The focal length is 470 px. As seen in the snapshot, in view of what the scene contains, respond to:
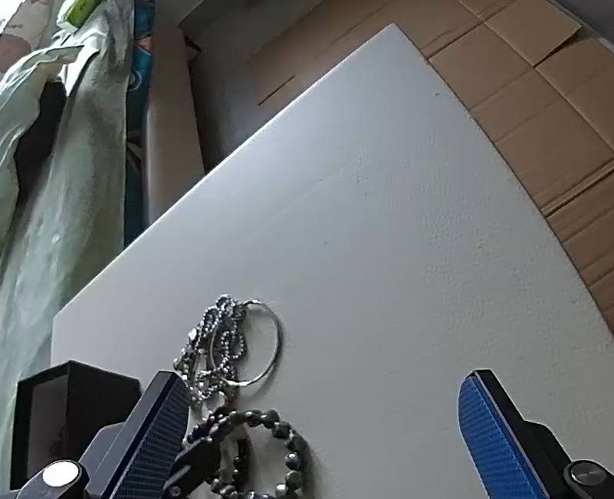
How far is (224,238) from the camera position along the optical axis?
0.316 meters

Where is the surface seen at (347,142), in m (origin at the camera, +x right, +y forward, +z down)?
(0.024, 0.275, -0.064)

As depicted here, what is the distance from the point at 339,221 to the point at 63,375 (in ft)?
0.760

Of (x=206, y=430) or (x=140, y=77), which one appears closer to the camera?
(x=206, y=430)

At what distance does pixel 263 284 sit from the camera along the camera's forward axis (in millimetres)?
276

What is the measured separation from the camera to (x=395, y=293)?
0.713 ft

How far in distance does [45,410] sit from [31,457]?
0.043 m

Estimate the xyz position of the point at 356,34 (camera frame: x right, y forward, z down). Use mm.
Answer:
(116, 1054, -520)

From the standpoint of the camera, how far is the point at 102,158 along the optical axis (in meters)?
0.717

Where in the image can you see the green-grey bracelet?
(271,457)

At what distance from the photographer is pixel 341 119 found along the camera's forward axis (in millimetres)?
285

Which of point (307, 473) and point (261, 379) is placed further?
point (261, 379)

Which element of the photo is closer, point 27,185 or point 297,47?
point 27,185

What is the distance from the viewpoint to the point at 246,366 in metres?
0.261

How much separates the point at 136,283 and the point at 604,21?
783 mm

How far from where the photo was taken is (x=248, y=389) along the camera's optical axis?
25.3 centimetres

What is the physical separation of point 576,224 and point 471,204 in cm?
47.7

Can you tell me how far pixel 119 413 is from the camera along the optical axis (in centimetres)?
29.5
